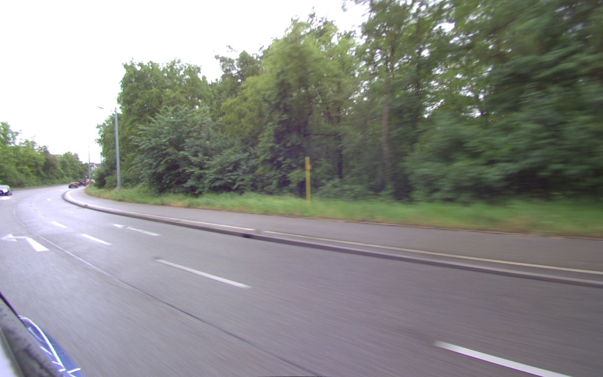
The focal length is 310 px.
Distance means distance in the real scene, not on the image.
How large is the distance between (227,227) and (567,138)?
1043cm

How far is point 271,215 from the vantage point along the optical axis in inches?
514

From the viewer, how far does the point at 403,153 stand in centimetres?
1410

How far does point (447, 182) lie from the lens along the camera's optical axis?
10356mm

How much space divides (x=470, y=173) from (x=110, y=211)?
19.9 m

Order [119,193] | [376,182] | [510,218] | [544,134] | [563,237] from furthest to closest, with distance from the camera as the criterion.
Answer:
[119,193]
[376,182]
[544,134]
[510,218]
[563,237]

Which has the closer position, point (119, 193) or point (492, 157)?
point (492, 157)

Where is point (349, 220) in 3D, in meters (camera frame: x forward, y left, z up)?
(10.66, -1.79, -1.09)

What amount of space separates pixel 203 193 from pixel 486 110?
16.8 meters

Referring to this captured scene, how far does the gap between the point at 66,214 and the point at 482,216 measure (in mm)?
23211

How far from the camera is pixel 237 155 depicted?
2240cm

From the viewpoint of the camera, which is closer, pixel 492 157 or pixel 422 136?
pixel 492 157

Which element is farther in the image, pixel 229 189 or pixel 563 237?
pixel 229 189

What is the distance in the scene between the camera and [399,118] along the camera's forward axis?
15.9 metres

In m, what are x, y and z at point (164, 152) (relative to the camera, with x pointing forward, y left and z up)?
(24.25, 10.28, 2.61)

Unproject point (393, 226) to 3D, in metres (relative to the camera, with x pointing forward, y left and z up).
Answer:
(9.50, -2.92, -1.14)

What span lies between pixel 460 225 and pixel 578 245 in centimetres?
239

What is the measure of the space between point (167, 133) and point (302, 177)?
12.2 meters

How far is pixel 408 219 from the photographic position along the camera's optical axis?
31.0 ft

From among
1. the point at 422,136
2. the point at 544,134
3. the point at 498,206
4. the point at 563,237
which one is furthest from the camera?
the point at 422,136

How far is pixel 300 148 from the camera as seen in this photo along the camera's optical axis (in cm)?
1900

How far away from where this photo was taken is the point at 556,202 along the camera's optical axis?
902 centimetres

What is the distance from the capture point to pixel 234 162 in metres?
21.6
